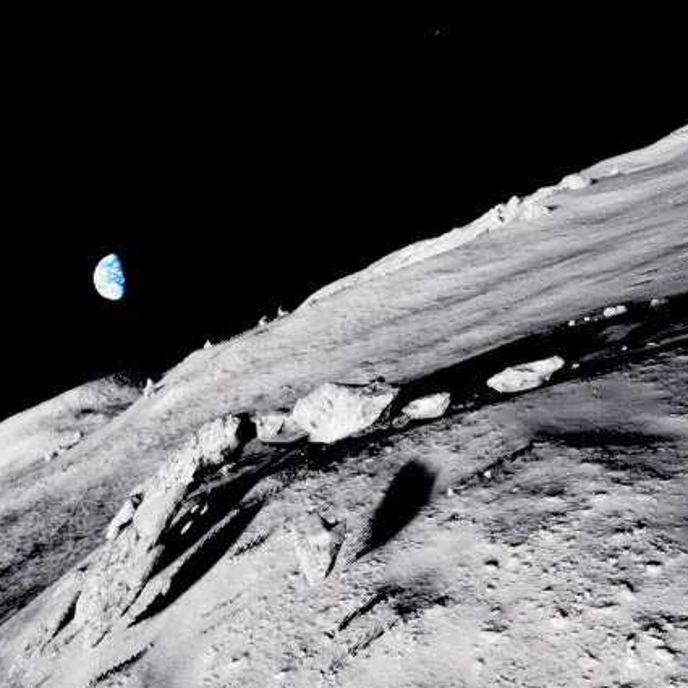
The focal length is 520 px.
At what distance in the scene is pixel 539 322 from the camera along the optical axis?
31.7 meters

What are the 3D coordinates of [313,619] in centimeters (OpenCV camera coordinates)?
(-26, 203, 407)

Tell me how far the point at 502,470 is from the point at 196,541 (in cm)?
429

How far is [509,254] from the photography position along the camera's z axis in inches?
2769

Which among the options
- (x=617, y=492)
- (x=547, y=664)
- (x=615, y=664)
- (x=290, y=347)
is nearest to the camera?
(x=615, y=664)

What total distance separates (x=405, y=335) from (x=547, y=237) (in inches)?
1316

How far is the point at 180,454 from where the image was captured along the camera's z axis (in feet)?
24.1

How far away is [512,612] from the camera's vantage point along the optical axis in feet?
10.3

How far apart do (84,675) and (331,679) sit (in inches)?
128

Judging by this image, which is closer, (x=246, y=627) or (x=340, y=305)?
(x=246, y=627)

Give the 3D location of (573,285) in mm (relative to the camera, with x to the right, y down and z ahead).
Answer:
(16321, -4370, 38881)

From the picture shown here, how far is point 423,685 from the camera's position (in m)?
3.02

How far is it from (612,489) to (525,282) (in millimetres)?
47932

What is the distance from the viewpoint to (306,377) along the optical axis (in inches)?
2061

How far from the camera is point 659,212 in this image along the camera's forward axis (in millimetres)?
56938

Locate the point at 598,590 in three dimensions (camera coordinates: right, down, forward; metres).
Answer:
(1.31, 1.27, 3.00)

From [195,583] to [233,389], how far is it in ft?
199

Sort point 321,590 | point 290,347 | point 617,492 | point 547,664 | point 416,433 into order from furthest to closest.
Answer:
point 290,347, point 416,433, point 321,590, point 617,492, point 547,664

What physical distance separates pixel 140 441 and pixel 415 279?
4361 cm

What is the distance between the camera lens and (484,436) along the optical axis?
5.28m

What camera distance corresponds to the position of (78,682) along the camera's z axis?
5.12m

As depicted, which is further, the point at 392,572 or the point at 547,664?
the point at 392,572
